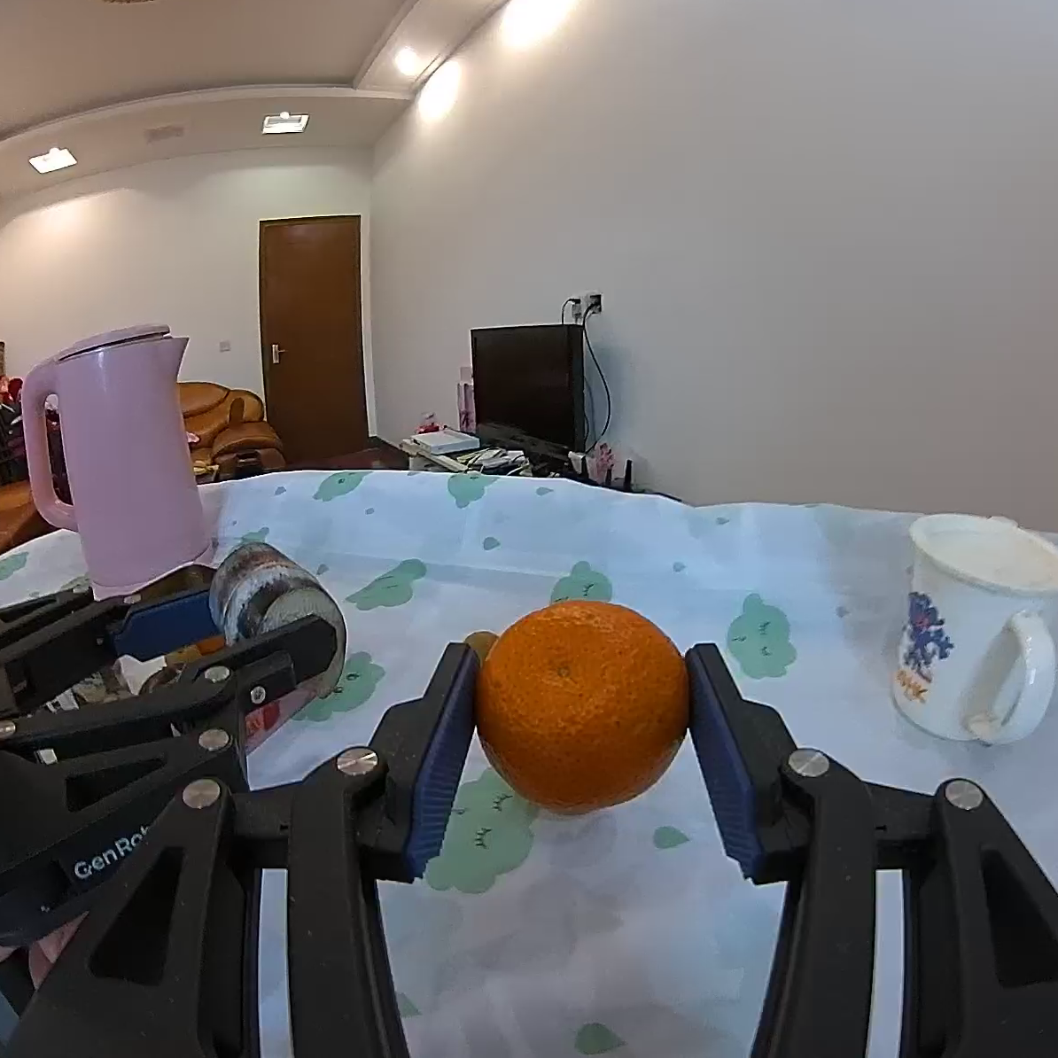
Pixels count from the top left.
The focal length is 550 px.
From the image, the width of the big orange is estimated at 4.3 cm.
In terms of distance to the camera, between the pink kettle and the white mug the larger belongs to the pink kettle.
